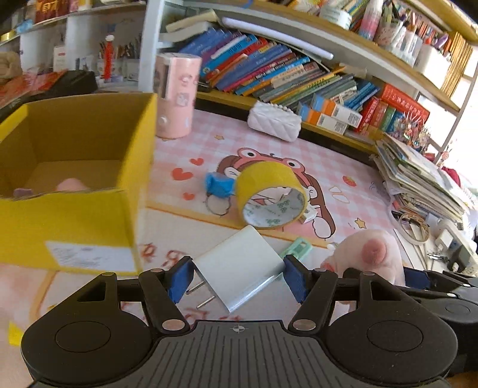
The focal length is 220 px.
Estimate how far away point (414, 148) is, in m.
0.548
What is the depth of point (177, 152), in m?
0.385
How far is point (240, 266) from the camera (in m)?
0.127
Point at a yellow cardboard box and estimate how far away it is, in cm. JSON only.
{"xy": [69, 221], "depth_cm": 13.3}
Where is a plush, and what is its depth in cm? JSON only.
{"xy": [370, 254], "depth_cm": 16.6}
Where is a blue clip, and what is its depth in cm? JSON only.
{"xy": [216, 185], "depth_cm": 31.3}
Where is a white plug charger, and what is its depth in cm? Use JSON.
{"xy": [239, 265], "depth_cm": 12.7}
